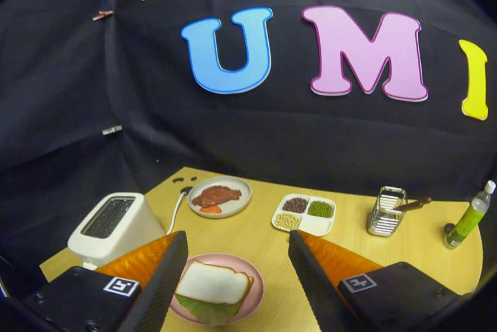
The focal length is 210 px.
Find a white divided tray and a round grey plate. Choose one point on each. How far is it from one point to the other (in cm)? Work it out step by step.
White divided tray: pixel (320, 228), depth ≈ 45.2 cm
Round grey plate: pixel (229, 207), depth ≈ 60.6 cm
Offset in the image plane ≈ 22.8 cm
Depth offset = 60.6 - 45.2 = 15.4 cm
Total distance = sqrt(offset in the image plane^2 + depth offset^2) = sqrt(22.8^2 + 15.4^2) = 27.5 cm
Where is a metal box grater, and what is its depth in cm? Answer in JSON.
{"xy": [386, 214], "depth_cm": 36.3}
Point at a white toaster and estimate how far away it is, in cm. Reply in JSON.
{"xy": [115, 229], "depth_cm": 31.6}
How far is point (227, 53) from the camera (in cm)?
57.8
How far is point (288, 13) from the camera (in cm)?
42.4
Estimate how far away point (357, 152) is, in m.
0.544
